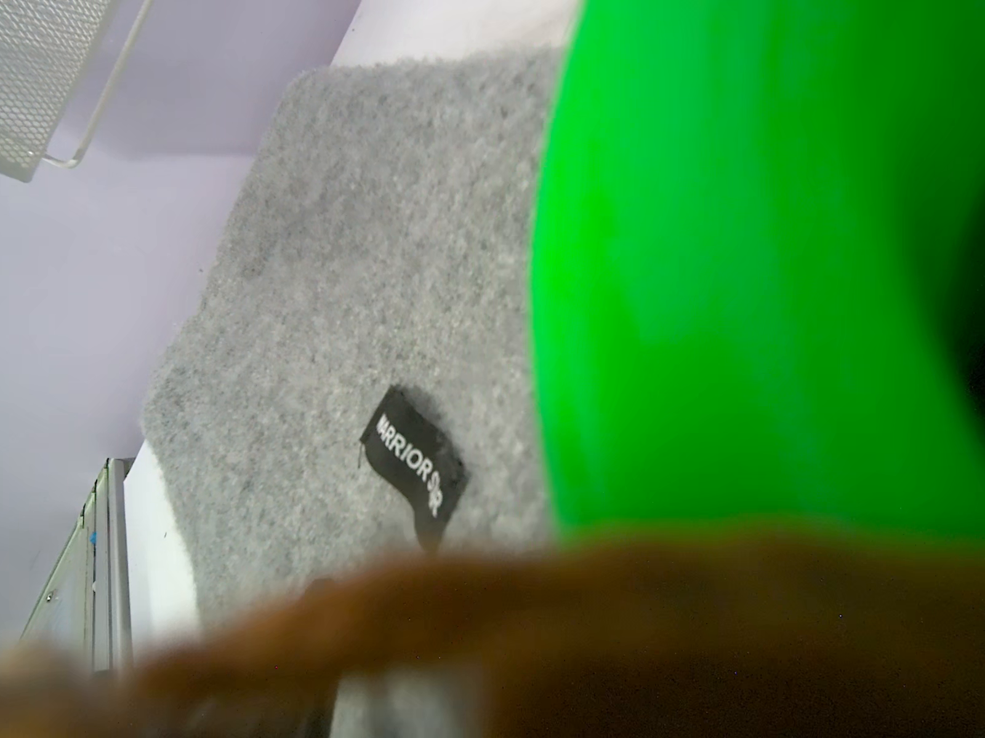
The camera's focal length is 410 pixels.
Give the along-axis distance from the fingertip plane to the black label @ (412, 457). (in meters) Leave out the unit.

0.03

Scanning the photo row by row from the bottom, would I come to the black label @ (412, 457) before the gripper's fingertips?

no

